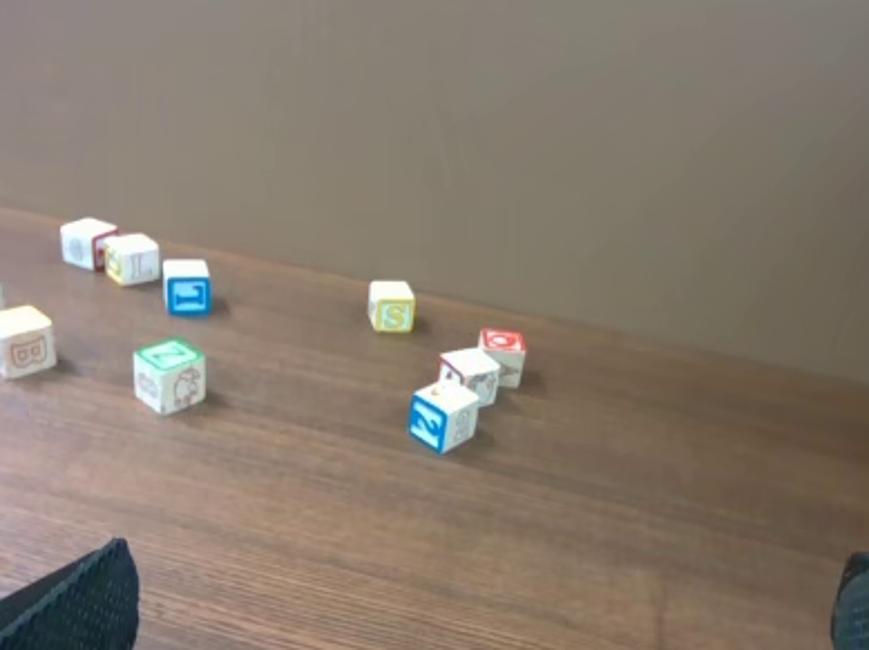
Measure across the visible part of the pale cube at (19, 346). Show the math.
Physical size ≈ 4.1 cm
Endpoints: (12, 308), (25, 374)
Size in pixels = √((25 - 12)² + (374 - 308)²) = 67 px
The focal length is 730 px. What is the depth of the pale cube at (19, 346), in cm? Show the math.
Distance = focal length · physical size / size in pixels = 730 · 4.1 / 67 = 44.7 cm
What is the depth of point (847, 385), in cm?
62.0
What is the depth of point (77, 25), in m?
0.595
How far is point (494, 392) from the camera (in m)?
0.492
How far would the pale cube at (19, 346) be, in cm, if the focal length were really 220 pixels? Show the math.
Distance = focal length · physical size / size in pixels = 220 · 4.1 / 67 = 13.5 cm
